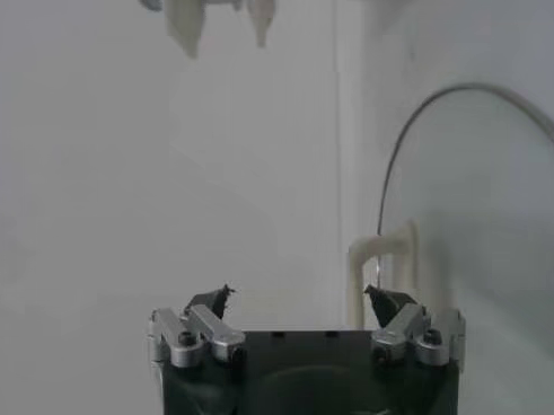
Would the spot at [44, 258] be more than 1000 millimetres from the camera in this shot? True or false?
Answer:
false
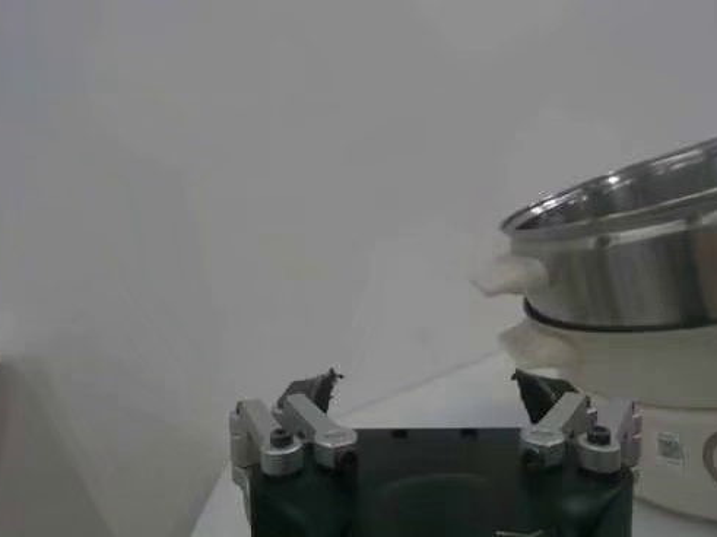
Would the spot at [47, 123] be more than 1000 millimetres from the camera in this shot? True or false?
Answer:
false
